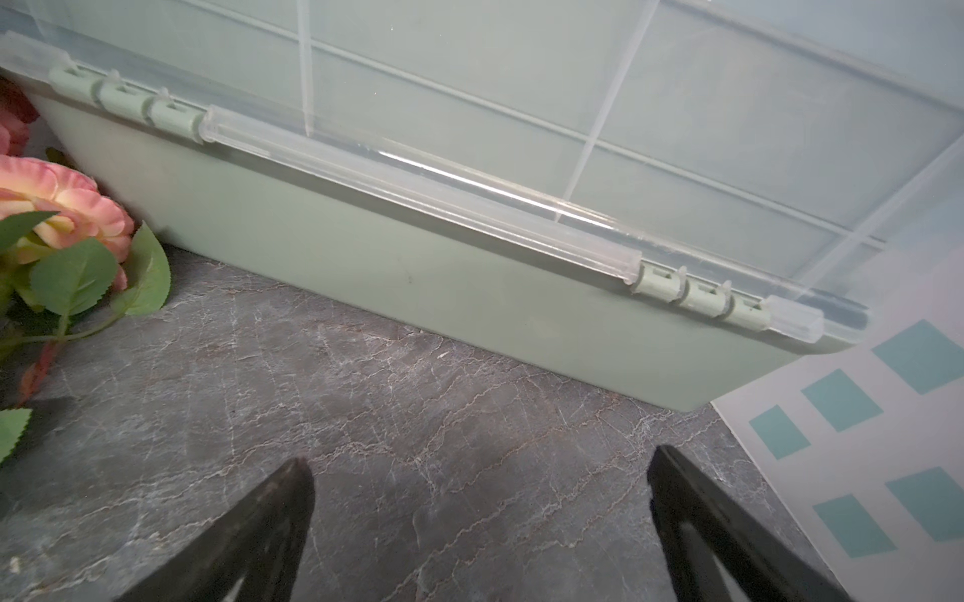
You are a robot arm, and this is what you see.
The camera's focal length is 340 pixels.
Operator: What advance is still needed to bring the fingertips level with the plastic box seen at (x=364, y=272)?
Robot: 113 millimeters from the fingertips.
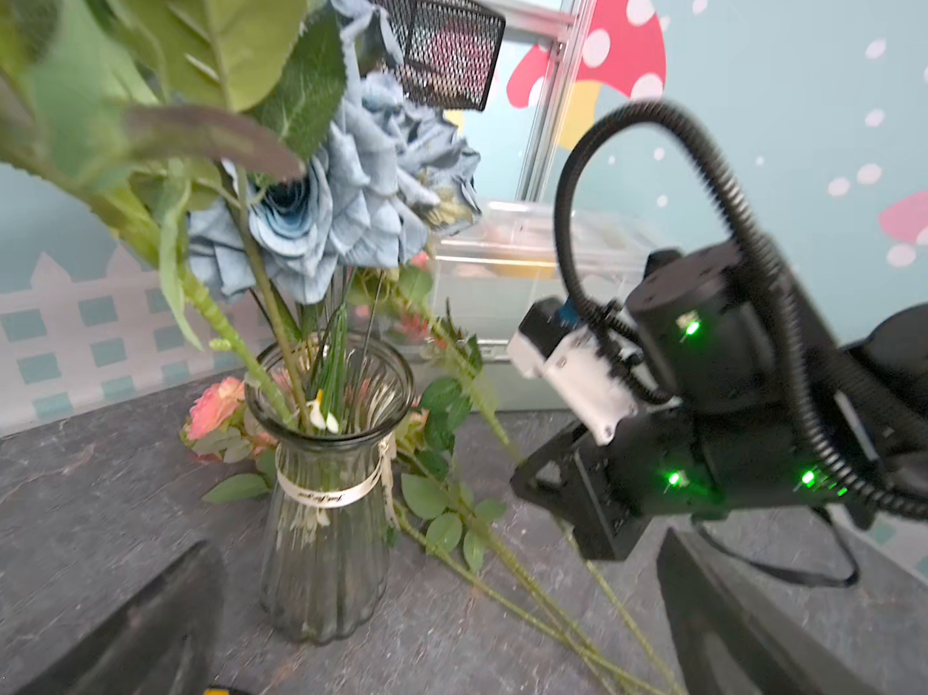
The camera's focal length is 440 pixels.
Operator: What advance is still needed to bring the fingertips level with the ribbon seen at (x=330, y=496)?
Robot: 129 millimeters from the fingertips.
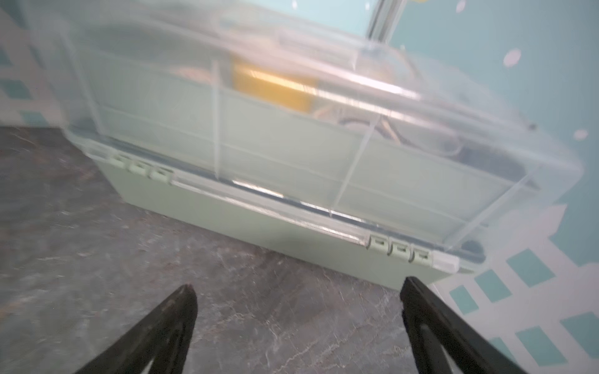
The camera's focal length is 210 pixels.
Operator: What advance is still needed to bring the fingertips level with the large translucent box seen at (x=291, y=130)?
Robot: 100 millimeters from the fingertips.
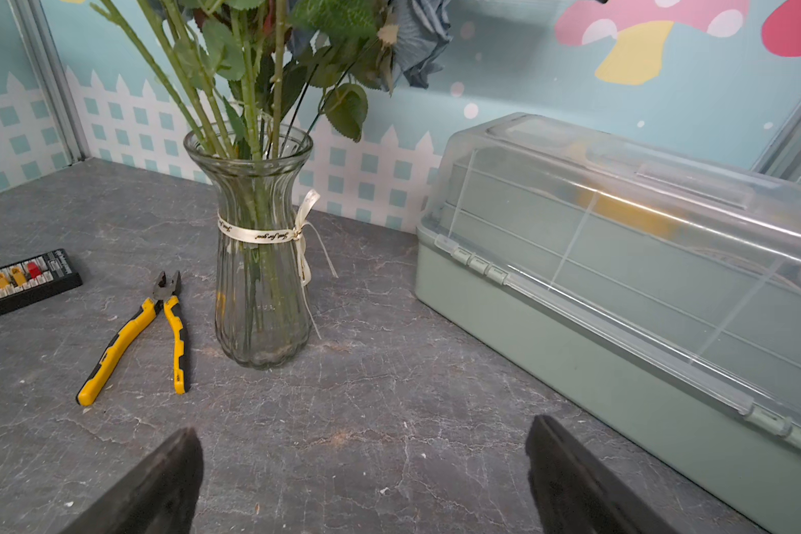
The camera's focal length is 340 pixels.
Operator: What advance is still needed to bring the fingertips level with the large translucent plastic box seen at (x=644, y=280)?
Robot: 185 millimeters from the fingertips.
